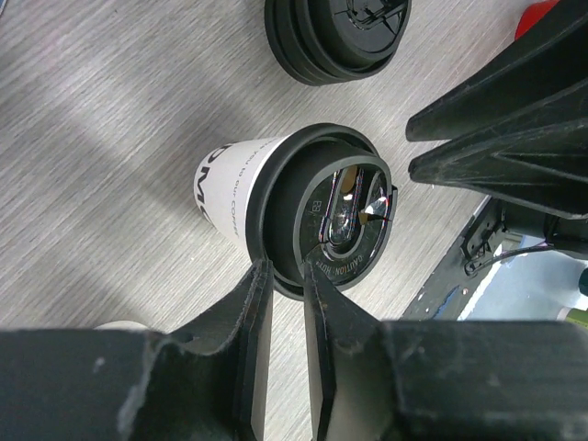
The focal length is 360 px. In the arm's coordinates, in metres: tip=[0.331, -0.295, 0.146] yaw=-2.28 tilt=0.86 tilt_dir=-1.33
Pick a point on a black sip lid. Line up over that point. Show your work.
Black sip lid: at (325, 41)
Spot straight below the gripper: (277, 261)
Offset right in the image: about 0.077 m
Offset up in the image: about 0.113 m
Image right, in the arm's axes = (cos(yaw), sin(yaw)) = (cos(-2.28), sin(-2.28)) = (-0.651, -0.759)
Image up, in the arm's axes = (-sin(yaw), cos(yaw)) = (0.759, -0.651)
Move = offset right * image right + offset up * image up = 0.077 * (-0.651, -0.759) + 0.113 * (0.759, -0.651) = (0.036, -0.132) m
Goal = tip + move = (0.331, -0.295) + (0.036, -0.132) = (0.367, -0.427) m
Distance to move = sqrt(0.036^2 + (-0.132)^2) = 0.137 m
Lined up already (within 0.02 m)? 0.137 >= 0.02, so no
